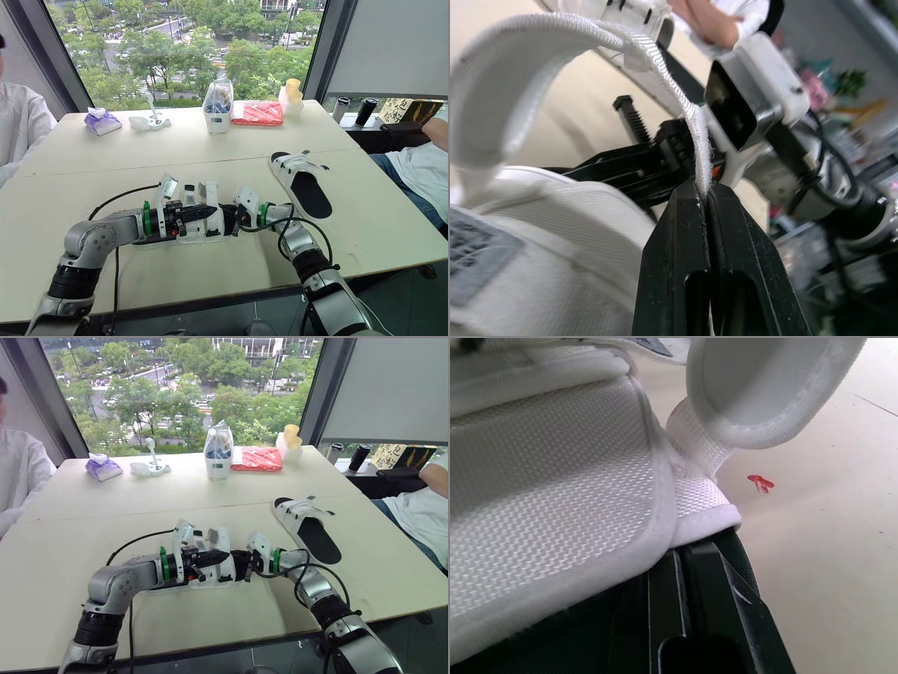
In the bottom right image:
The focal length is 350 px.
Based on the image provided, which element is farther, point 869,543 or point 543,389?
point 869,543

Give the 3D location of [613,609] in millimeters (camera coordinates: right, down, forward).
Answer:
(-12, 21, 69)

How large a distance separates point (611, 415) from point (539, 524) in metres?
0.034

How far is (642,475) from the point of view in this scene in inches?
3.17

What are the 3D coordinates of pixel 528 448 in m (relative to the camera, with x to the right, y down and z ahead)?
(-0.032, -0.013, 0.075)

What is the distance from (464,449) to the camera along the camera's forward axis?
73mm

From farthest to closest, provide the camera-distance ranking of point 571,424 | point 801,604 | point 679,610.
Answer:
point 801,604 > point 571,424 > point 679,610

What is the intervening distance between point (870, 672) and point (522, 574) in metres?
0.107

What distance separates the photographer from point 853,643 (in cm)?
11.4

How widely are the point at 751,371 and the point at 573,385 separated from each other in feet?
0.141

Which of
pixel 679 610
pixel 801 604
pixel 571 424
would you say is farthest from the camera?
pixel 801 604

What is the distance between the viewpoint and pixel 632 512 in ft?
0.241

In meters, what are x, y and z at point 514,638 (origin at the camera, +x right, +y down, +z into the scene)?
(-0.030, 0.025, 0.064)

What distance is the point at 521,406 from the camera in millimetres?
80

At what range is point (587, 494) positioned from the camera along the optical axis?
0.074 m

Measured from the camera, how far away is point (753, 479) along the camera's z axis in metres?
0.162

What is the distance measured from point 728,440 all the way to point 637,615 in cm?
4.6

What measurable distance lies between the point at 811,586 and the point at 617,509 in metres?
0.086

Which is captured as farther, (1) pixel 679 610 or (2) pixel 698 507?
(2) pixel 698 507

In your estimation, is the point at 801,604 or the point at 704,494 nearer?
the point at 704,494

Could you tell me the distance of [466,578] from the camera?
6.3 centimetres

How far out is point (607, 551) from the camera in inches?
2.64

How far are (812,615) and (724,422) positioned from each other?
76 mm
